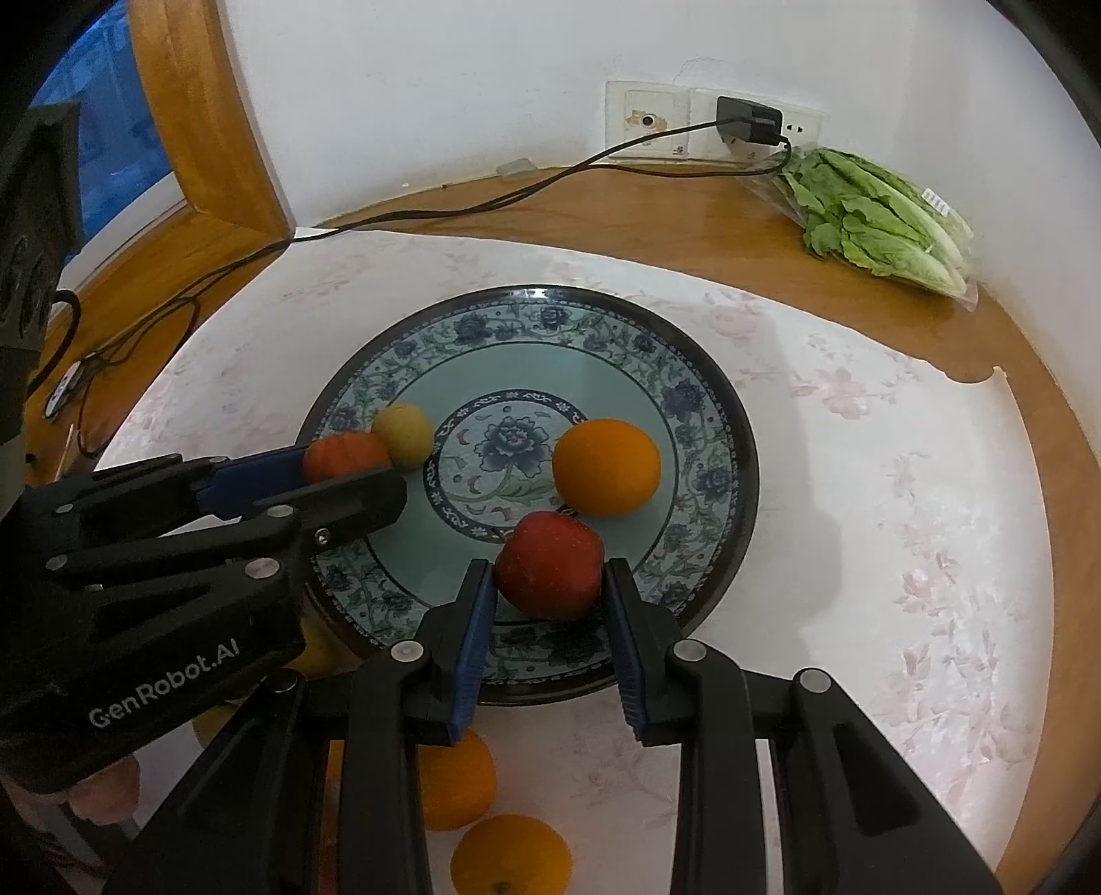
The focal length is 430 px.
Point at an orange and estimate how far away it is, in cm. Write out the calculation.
Pixel: (606, 467)
Edge pixels: (551, 468), (662, 468)
Span in pixels = 662 - 551 = 111 px
Physical span: about 3.5 cm
Depth = focal length * physical span / span in pixels = 430 * 3.5 / 111 = 13.6 cm
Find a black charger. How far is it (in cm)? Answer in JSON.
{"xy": [747, 121], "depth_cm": 25.9}
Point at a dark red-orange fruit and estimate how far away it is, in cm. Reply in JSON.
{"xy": [345, 455], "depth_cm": 12.6}
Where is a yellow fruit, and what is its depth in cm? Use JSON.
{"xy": [404, 436], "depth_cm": 14.3}
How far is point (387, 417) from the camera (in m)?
0.144
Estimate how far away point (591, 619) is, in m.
0.122
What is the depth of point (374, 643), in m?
0.112
